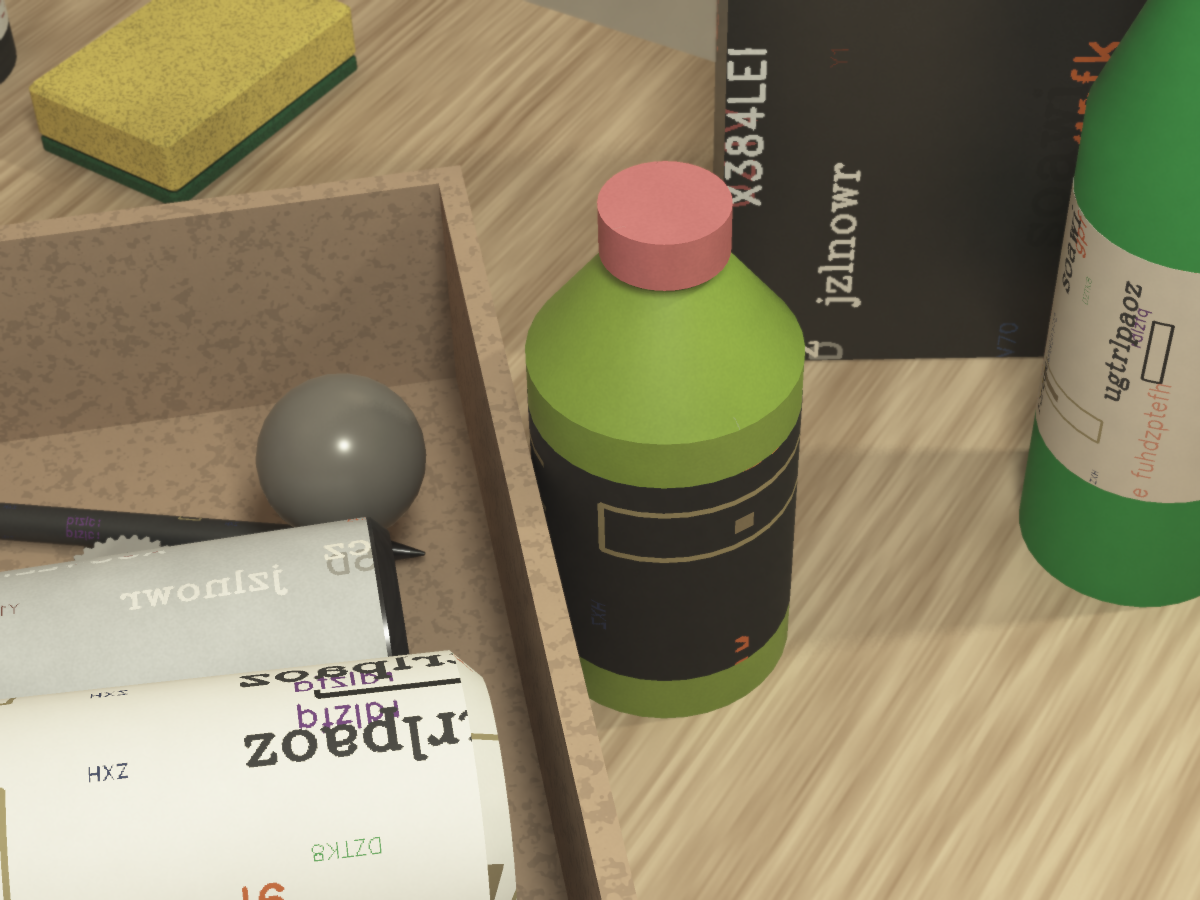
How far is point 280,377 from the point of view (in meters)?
0.631

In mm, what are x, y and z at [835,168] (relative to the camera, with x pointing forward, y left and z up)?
(599, -65, 78)

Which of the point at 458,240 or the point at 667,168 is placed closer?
the point at 667,168

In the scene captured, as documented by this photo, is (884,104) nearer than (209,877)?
No

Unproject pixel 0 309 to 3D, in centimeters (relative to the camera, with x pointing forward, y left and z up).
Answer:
(59.5, 16.5, 3.9)

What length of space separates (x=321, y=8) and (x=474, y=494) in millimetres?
221

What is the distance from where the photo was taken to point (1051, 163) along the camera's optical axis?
0.598 meters

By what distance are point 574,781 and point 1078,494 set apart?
18.1cm

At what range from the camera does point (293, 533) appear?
1.686 ft

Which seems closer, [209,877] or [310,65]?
[209,877]

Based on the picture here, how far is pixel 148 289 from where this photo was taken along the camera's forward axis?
600 mm

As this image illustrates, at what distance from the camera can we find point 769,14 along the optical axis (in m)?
0.565

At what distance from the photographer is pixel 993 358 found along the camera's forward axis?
0.649m

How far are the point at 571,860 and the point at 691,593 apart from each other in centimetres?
7.3

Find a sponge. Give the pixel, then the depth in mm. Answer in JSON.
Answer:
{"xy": [191, 88], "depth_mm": 711}

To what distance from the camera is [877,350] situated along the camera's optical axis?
25.46 inches

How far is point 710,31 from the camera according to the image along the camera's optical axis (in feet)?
6.733

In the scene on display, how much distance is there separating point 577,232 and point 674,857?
24.3cm
